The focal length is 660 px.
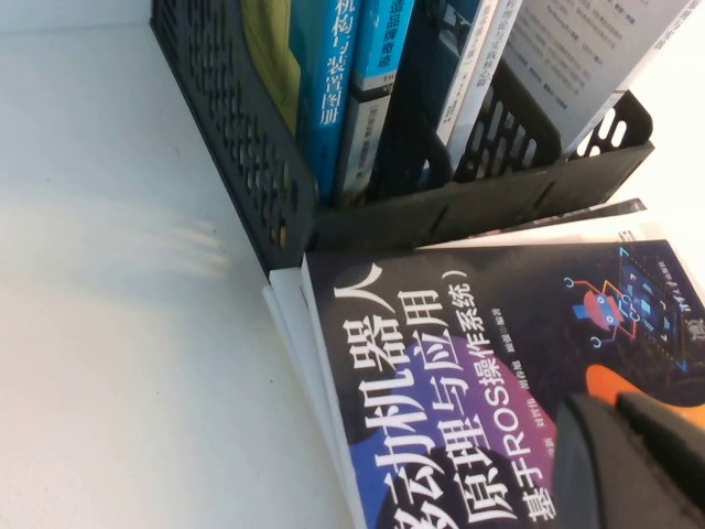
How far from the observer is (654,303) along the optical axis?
15.86 inches

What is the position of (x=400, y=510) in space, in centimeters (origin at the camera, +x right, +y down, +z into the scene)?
(2.3, 10.3, 28.9)

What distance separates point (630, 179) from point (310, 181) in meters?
0.375

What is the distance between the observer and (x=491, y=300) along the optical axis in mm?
370

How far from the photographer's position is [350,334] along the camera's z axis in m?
0.333

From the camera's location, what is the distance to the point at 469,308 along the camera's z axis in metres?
0.363

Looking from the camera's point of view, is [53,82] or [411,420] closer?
[411,420]

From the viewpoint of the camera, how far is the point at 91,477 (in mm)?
324

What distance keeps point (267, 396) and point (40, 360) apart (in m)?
0.120

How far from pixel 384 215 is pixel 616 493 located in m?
0.280

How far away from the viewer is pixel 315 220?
330 millimetres

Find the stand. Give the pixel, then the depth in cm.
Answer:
(485, 211), 40.8 cm

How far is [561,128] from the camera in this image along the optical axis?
18.09 inches

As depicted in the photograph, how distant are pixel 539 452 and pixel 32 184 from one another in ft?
1.090

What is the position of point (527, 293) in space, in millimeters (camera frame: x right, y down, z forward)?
(102, 12, 380)

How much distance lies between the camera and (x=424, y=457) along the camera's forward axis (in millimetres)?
306

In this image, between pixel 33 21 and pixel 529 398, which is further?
pixel 33 21
